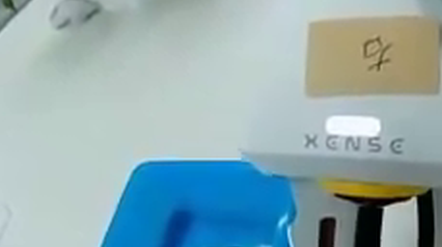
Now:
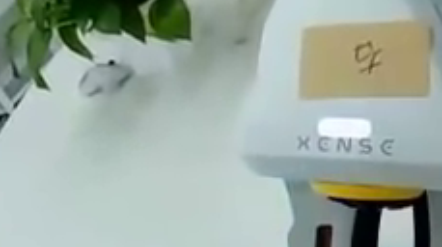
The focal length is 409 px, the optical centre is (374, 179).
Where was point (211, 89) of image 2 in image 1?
[166, 23]
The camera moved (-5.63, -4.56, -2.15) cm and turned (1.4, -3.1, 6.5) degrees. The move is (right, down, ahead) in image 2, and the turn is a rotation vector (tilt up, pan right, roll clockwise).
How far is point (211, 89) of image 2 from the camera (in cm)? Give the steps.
In image 1: (166, 23)
Lens distortion: too large to triangulate
Depth by eye ≈ 51.4 cm
